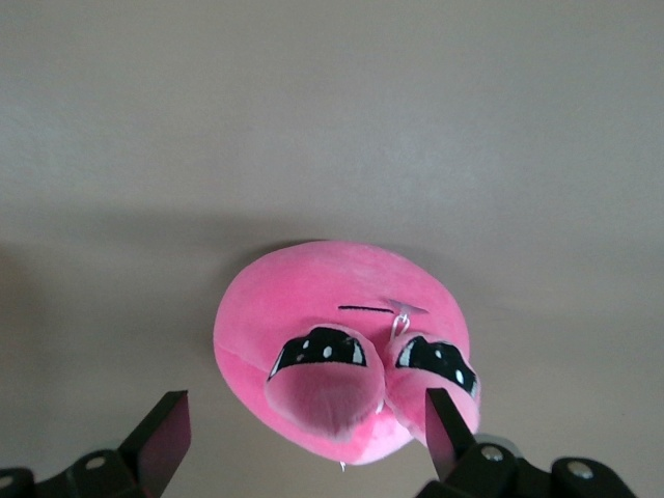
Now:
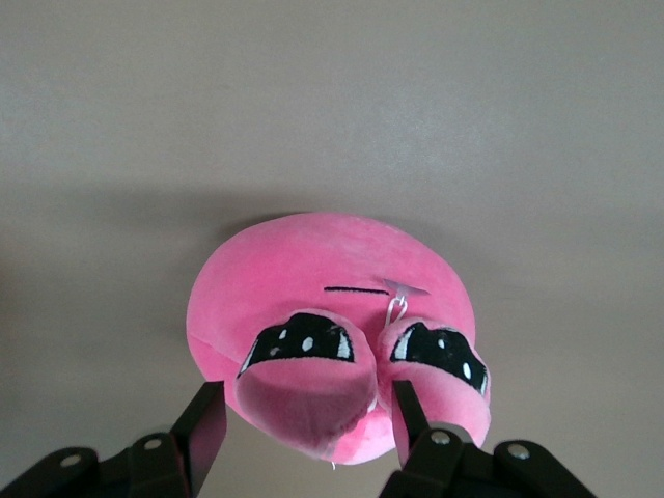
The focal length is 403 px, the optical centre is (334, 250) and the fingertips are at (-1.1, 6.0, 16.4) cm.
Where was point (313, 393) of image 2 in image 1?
[334, 391]
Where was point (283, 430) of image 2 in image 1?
[309, 420]
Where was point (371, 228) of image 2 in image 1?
[378, 255]
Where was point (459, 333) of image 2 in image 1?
[453, 346]
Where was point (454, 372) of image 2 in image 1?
[449, 378]
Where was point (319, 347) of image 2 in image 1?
[337, 354]
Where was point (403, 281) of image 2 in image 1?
[405, 301]
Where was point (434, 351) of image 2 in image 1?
[432, 359]
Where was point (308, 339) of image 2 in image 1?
[328, 348]
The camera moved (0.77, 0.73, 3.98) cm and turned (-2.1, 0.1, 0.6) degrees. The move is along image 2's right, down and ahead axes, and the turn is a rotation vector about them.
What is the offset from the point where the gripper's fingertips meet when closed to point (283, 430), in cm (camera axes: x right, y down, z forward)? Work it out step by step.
In image 1: (309, 420)
Lens distortion: small
With the camera's turn undone = (309, 420) rotated by (2.1, -0.1, -0.6) degrees = (310, 403)
Disparity in x = 310 - 283 = 27 px
Pixels from centre = 310 - 334 = -24 px
Depth = (focal length · move right - pixels from centre · move ahead) / disparity = (403 · 0.77 - (-24) · 3.98) / 27 = (310.31 - (-95.52)) / 27 = 405.83 / 27 = 15.0 cm
Right of the camera = (x - centre x) · depth / focal length = (283 - 334) · 15.0 / 403 = -1.9 cm
Down from the camera = (y - centre y) · depth / focal length = (430 - 250) · 15.0 / 403 = 6.7 cm
Offset = (right, down, depth) - fingertips = (-1.9, 6.7, 15.0) - (-1.1, 6.0, 16.4) = (-0.8, 0.7, -1.4) cm
Between the fingers? yes
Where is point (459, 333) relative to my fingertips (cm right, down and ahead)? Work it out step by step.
In image 1: (453, 346)
Lens distortion: small
With the camera's turn undone = (453, 346) rotated by (2.1, -0.1, -0.6) degrees = (452, 329)
Disparity in x = 452 - 459 = -7 px, too small to triangulate
Depth ≈ 18.9 cm
Right of the camera = (x - centre x) · depth / focal length = (459 - 334) · 18.9 / 403 = 5.9 cm
Down from the camera = (y - centre y) · depth / focal length = (333 - 250) · 18.9 / 403 = 3.9 cm
Offset = (right, down, depth) - fingertips = (5.9, 3.9, 18.9) - (-1.1, 6.0, 16.4) = (7.0, -2.1, 2.5) cm
Between the fingers? no
